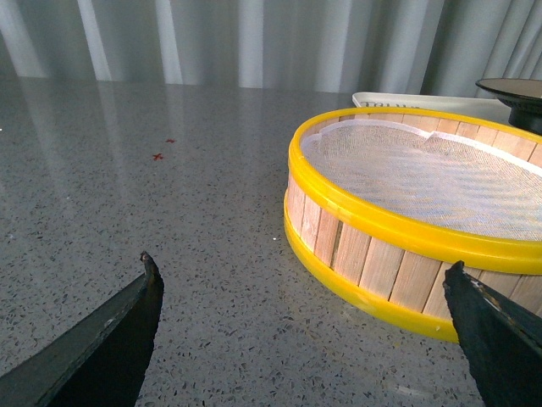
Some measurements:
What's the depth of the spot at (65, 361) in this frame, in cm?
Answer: roughly 6.3 centimetres
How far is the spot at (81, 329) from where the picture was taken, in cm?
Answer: roughly 7.2 centimetres
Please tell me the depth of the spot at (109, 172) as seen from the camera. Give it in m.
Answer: roughly 0.340 metres
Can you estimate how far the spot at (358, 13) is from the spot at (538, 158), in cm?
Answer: roughly 45.2 centimetres
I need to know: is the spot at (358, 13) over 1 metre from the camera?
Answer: no
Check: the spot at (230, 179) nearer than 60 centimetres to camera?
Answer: yes
